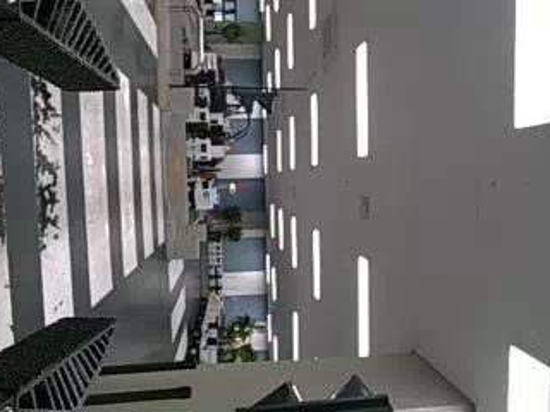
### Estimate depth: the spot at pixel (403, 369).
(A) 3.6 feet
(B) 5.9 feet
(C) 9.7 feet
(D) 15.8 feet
C

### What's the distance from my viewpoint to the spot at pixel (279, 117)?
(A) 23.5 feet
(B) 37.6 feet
B

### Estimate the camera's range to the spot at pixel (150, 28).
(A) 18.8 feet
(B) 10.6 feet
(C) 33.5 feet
A

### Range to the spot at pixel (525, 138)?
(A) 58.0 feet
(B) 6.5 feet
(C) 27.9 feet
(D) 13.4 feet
B

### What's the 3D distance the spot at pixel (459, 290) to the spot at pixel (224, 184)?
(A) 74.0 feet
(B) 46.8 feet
B

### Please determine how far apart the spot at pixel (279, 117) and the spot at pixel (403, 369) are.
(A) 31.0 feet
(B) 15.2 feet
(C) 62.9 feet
A

